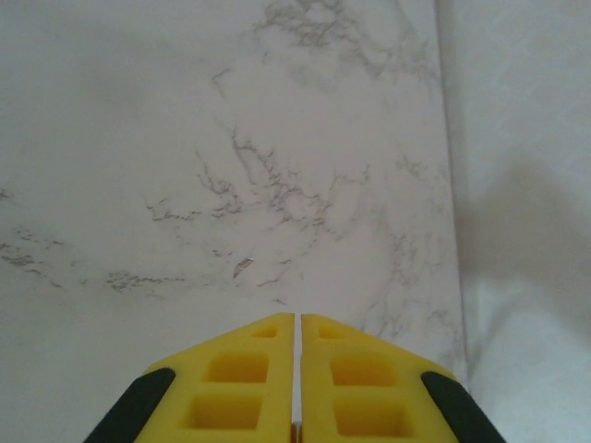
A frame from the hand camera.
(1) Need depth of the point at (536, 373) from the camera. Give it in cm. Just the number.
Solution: 51.3
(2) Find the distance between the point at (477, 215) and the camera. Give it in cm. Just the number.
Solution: 53.6
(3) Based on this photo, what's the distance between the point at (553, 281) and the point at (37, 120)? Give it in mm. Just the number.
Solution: 588
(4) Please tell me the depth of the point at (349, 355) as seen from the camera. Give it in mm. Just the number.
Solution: 70
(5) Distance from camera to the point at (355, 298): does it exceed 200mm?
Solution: yes
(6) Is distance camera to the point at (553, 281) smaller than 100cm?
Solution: yes
